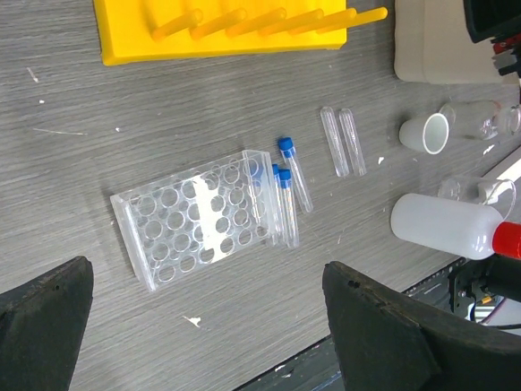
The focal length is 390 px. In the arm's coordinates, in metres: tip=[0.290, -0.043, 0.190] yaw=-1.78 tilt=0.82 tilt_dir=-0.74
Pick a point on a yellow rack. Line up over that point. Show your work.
Yellow rack: pixel (150, 29)
Where the gripper would land: (102, 203)
Offset right in the image ≈ 0.037 m
Offset up in the image ≈ 0.128 m
Image right, in the arm's axes = (cos(yaw), sin(yaw)) = (cos(-1.78), sin(-1.78)) = (-0.208, -0.978)
Image up, in the arm's axes = (-sin(yaw), cos(yaw)) = (0.978, -0.208)
Move = offset right * image right + offset up * image up = 0.037 * (-0.208, -0.978) + 0.128 * (0.978, -0.208) = (0.117, -0.063) m
New position = tip + move = (0.290, -0.043) + (0.117, -0.063) = (0.407, -0.106) m
Distance to move = sqrt(0.117^2 + (-0.063)^2) = 0.133 m
Lined up to begin with (within 0.02 m)? 0.133 >= 0.02, so no
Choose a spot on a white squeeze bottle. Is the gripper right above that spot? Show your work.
White squeeze bottle: pixel (459, 228)
Where the gripper would land: (102, 203)
Offset right in the image ≈ 0.353 m
Offset up in the image ≈ -0.042 m
Image right, in the arm's axes = (cos(yaw), sin(yaw)) = (cos(-1.78), sin(-1.78)) = (-0.208, -0.978)
Image up, in the arm's axes = (-sin(yaw), cos(yaw)) = (0.978, -0.208)
Move = offset right * image right + offset up * image up = 0.353 * (-0.208, -0.978) + (-0.042) * (0.978, -0.208) = (-0.114, -0.336) m
New position = tip + move = (0.290, -0.043) + (-0.114, -0.336) = (0.176, -0.379) m
Distance to move = sqrt((-0.114)^2 + (-0.336)^2) = 0.355 m
Lined up (within 0.02 m)? 0.355 >= 0.02, so no
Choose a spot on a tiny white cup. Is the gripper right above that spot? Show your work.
Tiny white cup: pixel (425, 130)
Where the gripper would land: (102, 203)
Offset right in the image ≈ 0.355 m
Offset up in the image ≈ 0.061 m
Image right, in the arm's axes = (cos(yaw), sin(yaw)) = (cos(-1.78), sin(-1.78)) = (-0.208, -0.978)
Image up, in the arm's axes = (-sin(yaw), cos(yaw)) = (0.978, -0.208)
Move = offset right * image right + offset up * image up = 0.355 * (-0.208, -0.978) + 0.061 * (0.978, -0.208) = (-0.014, -0.360) m
New position = tip + move = (0.290, -0.043) + (-0.014, -0.360) = (0.276, -0.403) m
Distance to move = sqrt((-0.014)^2 + (-0.360)^2) = 0.360 m
Lined up (within 0.02 m)? 0.360 >= 0.02, so no
